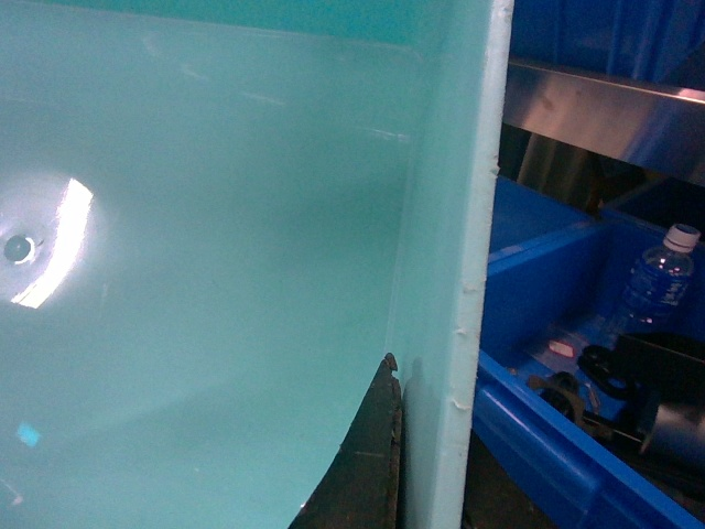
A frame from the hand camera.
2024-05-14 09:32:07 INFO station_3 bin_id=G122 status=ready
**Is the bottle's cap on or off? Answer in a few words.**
The cap is on

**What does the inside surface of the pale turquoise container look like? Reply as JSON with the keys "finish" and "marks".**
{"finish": "smooth and slightly shiny", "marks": "light scuffs and scratches"}

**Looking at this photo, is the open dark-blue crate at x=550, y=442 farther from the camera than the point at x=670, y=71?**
No

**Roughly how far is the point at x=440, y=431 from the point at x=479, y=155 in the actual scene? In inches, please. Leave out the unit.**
1.6

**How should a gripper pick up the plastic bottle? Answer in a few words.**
Gently, around its body

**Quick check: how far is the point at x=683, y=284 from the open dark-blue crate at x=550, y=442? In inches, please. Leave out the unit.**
16.7

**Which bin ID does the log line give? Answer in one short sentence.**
The bin ID is G122.

